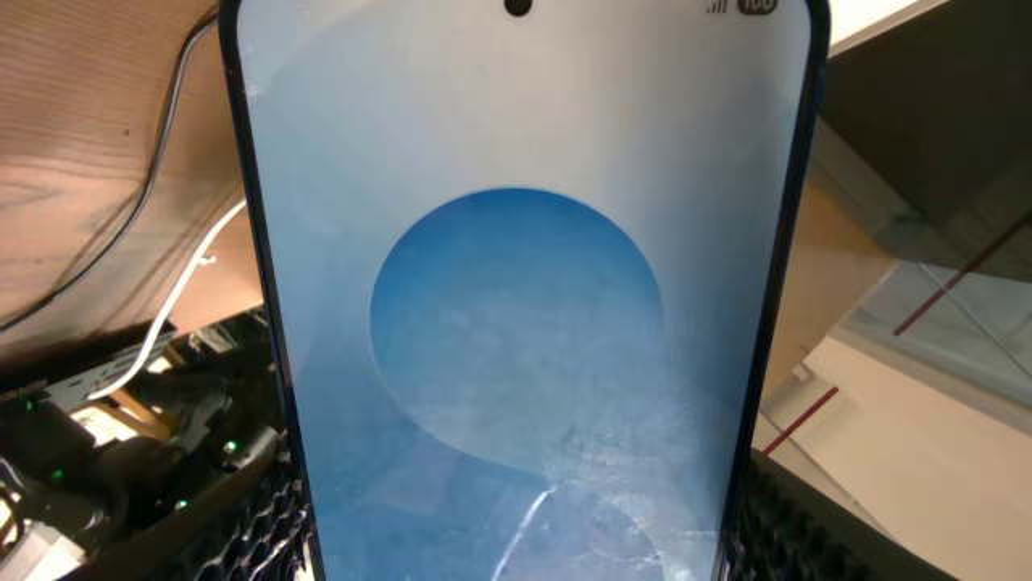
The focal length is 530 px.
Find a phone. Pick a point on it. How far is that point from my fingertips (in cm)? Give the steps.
Where the fingertips would meet: at (514, 476), depth ≈ 9.5 cm
Phone: at (524, 158), depth ≈ 7.3 cm
Ahead = object depth - fingertip depth = 7.3 - 9.5 = -2.2 cm
Right of the fingertips ≈ 0.2 cm
Down from the fingertips ≈ -5.2 cm
Total distance = sqrt(ahead^2 + right^2 + down^2) = sqrt((-2.2)^2 + 0.2^2 + (-5.2)^2) = 5.6 cm
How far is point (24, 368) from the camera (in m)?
0.460
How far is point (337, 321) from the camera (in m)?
0.081
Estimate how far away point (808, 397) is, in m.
2.915
